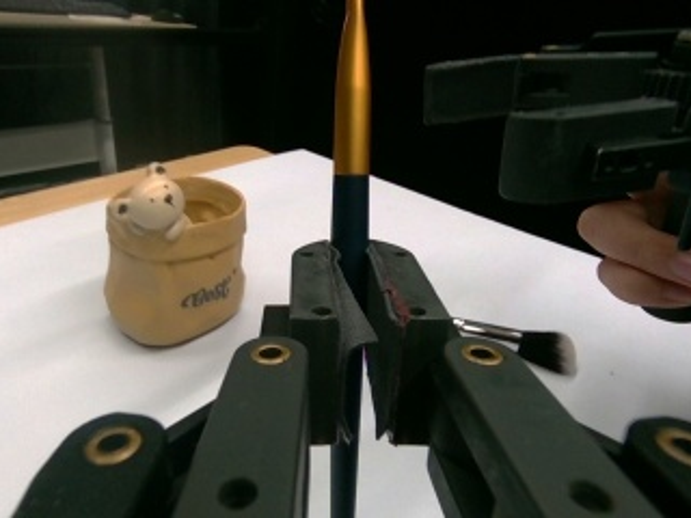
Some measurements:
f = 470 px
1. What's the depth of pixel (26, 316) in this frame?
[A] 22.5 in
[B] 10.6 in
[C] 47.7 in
B
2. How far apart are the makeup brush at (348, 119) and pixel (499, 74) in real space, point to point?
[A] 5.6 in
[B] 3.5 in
A
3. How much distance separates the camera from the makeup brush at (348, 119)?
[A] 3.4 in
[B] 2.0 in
A
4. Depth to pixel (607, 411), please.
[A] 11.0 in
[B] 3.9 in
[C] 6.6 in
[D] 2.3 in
A
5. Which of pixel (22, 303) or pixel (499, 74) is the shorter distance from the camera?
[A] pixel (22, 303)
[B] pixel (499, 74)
B
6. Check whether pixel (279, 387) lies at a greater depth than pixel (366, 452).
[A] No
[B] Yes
A
